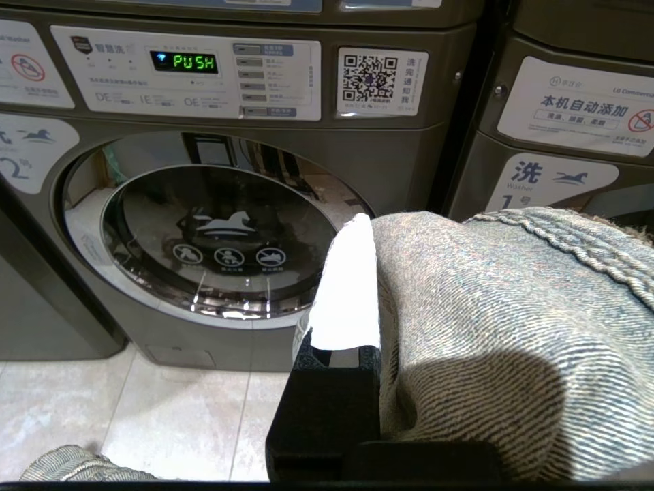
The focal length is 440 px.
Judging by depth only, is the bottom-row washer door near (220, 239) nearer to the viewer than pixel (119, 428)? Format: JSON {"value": true}
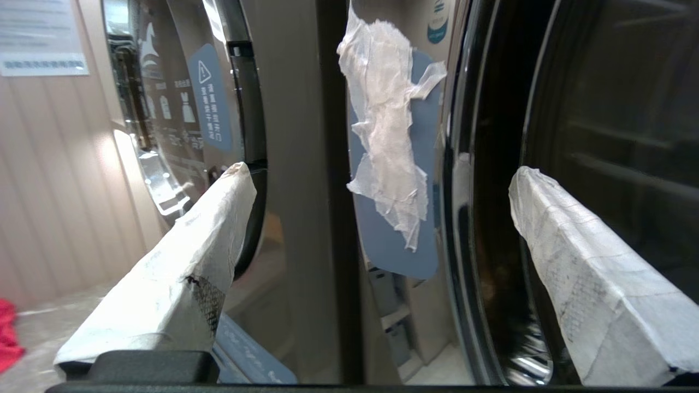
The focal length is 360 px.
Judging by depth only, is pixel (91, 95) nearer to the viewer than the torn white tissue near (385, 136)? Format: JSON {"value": false}
